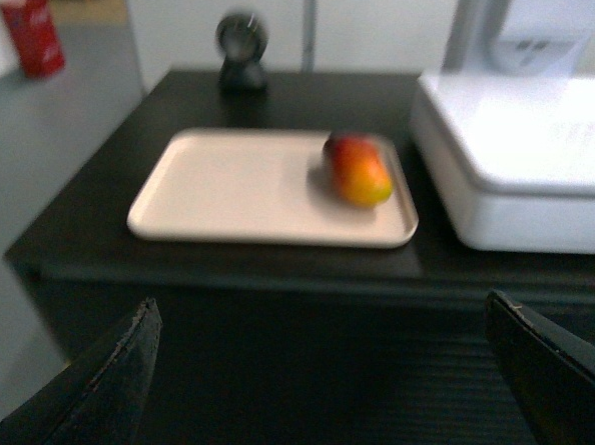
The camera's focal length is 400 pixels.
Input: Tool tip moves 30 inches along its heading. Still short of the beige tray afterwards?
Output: no
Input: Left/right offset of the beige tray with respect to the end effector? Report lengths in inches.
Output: My estimate is 3.3 inches to the left.
